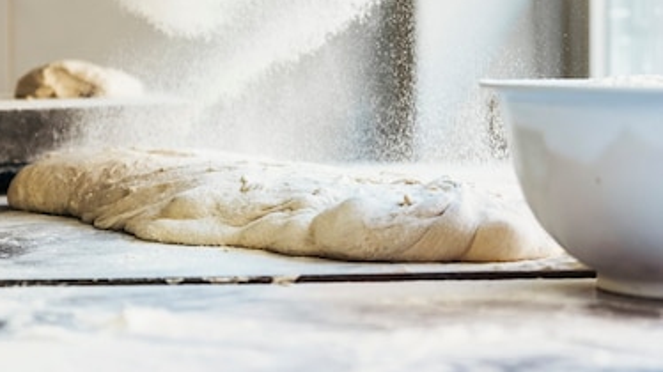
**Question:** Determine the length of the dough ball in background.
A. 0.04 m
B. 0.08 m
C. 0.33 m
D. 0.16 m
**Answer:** D. 0.16 m

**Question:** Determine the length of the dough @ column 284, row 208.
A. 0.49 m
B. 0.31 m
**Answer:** A. 0.49 m

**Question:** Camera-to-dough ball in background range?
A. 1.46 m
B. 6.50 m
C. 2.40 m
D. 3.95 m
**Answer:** C. 2.40 m

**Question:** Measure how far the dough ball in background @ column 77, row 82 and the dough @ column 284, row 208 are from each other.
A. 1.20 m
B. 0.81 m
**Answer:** B. 0.81 m

